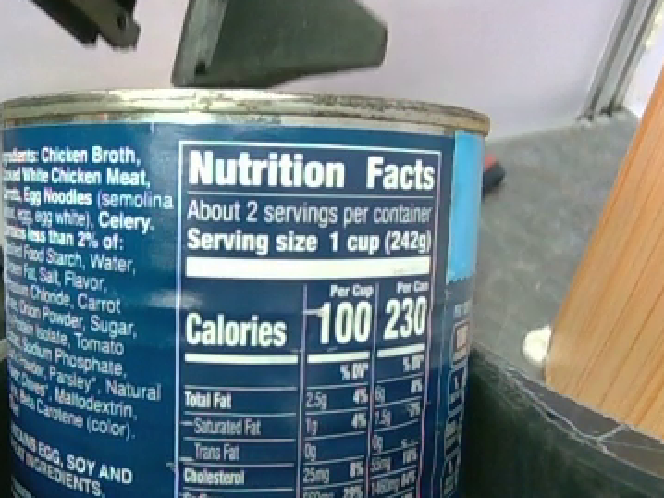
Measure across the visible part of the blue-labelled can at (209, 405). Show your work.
Physical size ≈ 6.9 cm
Endpoints: (10, 405), (461, 405)
Size in the image = 461 - 10 = 451 px
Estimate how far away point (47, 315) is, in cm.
9.9
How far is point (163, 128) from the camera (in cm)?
8.7
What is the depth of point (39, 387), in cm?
10.3
